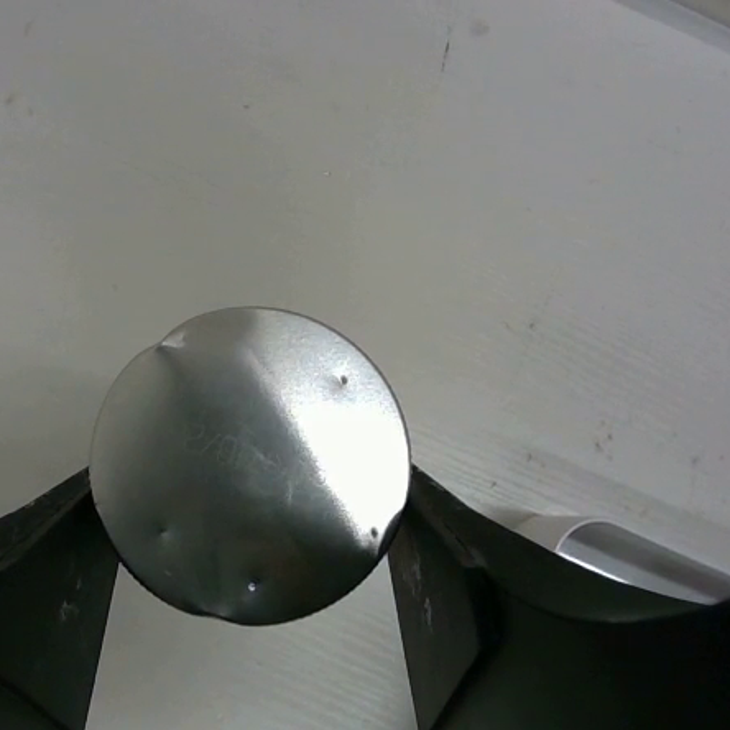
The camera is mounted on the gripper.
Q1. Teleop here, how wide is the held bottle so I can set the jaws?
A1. The held bottle: about 6 cm.

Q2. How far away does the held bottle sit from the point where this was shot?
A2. The depth is 11 cm.

